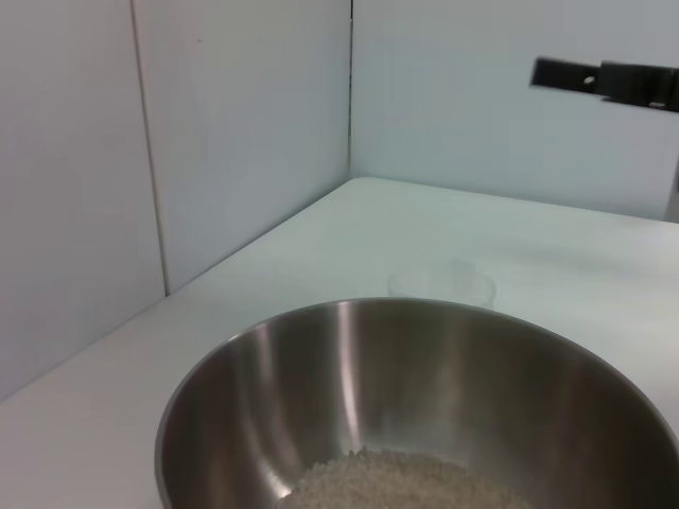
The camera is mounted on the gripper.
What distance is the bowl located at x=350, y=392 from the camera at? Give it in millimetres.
approximately 391 millimetres
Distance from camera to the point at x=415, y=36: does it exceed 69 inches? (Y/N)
N
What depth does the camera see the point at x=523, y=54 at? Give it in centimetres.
approximately 73.9 centimetres
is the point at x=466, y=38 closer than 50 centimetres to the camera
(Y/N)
N
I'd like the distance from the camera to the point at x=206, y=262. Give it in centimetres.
approximately 61.8 centimetres
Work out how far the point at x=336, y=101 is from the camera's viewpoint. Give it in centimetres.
approximately 81.2 centimetres
